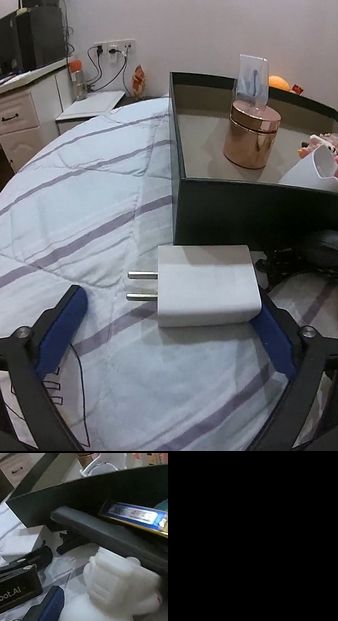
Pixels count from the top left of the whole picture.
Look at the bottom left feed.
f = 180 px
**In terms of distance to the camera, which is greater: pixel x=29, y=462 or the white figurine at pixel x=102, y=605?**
pixel x=29, y=462

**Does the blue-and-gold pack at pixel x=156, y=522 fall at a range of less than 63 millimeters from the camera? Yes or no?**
no

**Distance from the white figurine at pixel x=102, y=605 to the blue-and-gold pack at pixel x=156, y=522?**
54 millimeters

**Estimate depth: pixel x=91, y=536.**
110 millimeters

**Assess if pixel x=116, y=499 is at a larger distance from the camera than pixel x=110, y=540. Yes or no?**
yes

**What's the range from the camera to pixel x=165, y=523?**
88 millimeters

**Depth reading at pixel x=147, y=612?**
85 millimeters

